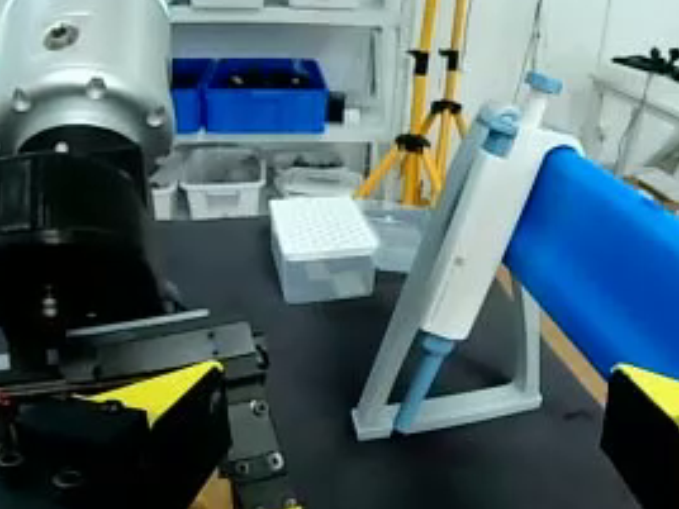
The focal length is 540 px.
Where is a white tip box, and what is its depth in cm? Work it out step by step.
Position in the image: (328, 246)
Endpoints: (273, 250), (379, 246)
Apparent size = sqrt((379 - 273)^2 + (250 - 246)^2) = 106 px
Physical size: about 11.2 cm
Depth = focal length * physical size / apparent size = 540 * 11.2 / 106 = 57.1 cm
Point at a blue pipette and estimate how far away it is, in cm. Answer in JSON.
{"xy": [477, 241], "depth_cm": 26.2}
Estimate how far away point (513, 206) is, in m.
0.26
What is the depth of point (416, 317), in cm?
36.0
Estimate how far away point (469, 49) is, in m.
2.48
